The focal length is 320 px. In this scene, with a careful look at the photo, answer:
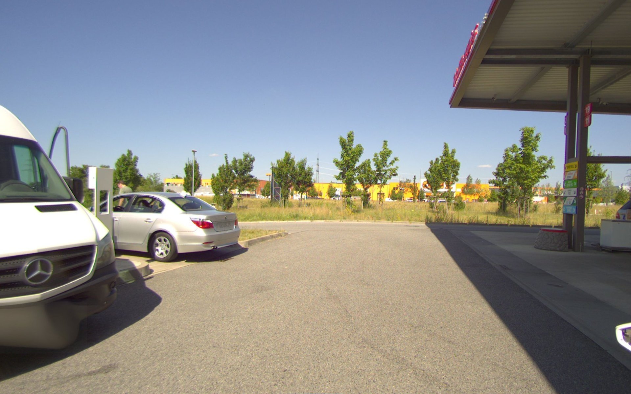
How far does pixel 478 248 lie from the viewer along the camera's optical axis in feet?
31.2

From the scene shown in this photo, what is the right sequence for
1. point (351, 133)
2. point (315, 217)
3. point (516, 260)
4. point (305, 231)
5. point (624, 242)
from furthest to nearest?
point (351, 133) > point (315, 217) > point (305, 231) > point (624, 242) > point (516, 260)

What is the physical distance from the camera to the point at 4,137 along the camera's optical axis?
361 centimetres

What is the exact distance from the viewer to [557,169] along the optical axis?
9.92 m

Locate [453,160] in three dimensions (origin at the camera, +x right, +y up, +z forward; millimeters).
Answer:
(10413, 2880, 24845)

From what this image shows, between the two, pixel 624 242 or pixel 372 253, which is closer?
pixel 372 253

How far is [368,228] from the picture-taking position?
15.6 metres

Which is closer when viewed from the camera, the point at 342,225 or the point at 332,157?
the point at 342,225

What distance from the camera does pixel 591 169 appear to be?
87.1 feet

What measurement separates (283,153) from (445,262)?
80.4 ft

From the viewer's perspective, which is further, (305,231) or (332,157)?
(332,157)

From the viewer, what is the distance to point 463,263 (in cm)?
732

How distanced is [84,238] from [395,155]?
26986 millimetres

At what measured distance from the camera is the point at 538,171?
992 inches

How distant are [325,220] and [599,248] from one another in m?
13.6

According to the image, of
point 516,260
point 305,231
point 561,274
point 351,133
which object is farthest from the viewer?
point 351,133

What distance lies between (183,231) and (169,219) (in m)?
0.46

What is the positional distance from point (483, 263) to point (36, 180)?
811 centimetres

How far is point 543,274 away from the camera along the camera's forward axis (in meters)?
6.47

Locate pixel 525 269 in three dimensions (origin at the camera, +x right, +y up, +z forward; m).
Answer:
(4.48, -1.45, 6.99)

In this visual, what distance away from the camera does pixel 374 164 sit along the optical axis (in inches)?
1094

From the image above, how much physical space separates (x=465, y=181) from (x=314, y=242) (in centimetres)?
6831

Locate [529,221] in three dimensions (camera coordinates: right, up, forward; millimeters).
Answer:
(12791, -1273, 19548)
